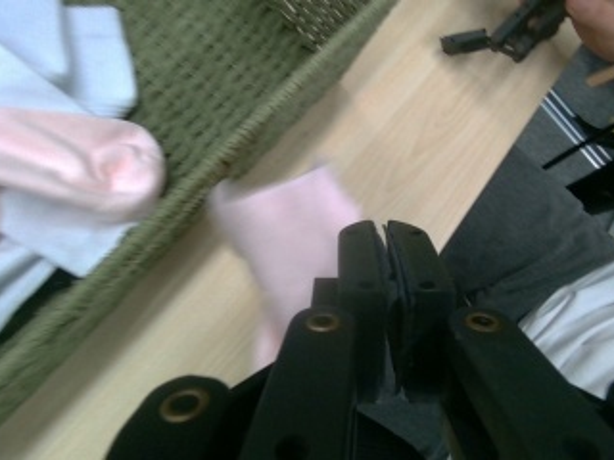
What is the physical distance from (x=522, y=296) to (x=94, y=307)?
1.400ft

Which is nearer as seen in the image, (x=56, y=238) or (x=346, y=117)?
(x=56, y=238)

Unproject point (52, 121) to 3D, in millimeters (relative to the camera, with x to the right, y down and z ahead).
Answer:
(-141, -61, 243)

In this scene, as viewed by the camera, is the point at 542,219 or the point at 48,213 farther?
the point at 542,219

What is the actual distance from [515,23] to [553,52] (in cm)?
12.4

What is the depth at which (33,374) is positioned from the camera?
20.8 centimetres

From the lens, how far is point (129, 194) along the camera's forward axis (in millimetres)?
245

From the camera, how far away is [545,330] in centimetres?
40.0

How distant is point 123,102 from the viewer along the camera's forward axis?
10.75 inches

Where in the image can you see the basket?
(250, 106)

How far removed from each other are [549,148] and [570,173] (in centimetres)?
12.3

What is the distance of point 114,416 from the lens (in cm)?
27.0

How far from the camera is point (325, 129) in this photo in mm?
331

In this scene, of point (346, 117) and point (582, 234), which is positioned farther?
point (582, 234)

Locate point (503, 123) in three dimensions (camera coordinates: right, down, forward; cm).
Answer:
(19.2, -10.4, 39.1)

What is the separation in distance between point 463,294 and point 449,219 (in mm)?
184

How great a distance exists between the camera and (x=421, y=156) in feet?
1.170

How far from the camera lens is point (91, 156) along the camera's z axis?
0.254 meters

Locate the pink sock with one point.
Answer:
(292, 225)
